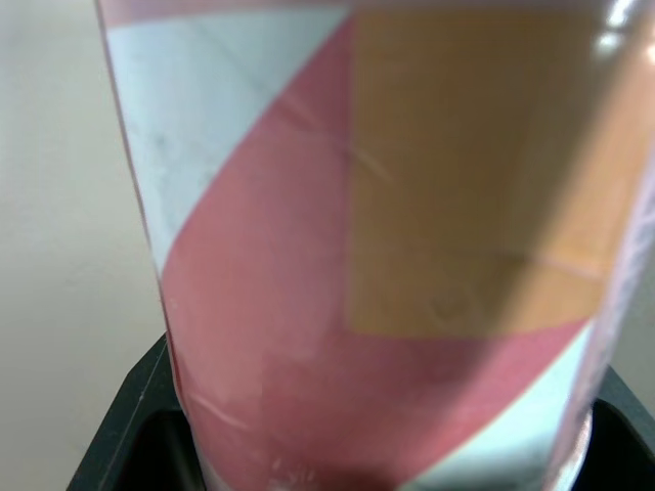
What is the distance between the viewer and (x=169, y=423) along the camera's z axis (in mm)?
64

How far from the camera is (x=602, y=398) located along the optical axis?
0.07m

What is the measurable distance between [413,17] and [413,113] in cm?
1.0

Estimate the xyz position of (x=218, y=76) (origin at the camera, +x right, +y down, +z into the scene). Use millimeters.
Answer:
(-13, -21, 48)

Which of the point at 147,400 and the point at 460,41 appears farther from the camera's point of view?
the point at 147,400

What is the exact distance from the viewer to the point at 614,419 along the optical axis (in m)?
0.06

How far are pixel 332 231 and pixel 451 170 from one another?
0.049ft

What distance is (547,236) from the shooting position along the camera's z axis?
0.06 metres

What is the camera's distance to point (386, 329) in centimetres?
4.8

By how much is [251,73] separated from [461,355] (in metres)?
0.04

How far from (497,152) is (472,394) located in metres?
0.03

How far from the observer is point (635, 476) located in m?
0.06

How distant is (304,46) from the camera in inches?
1.82

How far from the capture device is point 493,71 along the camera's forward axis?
0.144 feet

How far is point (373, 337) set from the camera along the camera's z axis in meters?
0.05

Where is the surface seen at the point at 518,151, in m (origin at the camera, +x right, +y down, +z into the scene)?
(0.022, -0.011, 0.047)

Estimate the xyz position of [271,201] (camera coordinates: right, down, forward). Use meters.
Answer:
(-0.007, -0.005, 0.048)

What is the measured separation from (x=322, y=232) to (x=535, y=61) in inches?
1.24
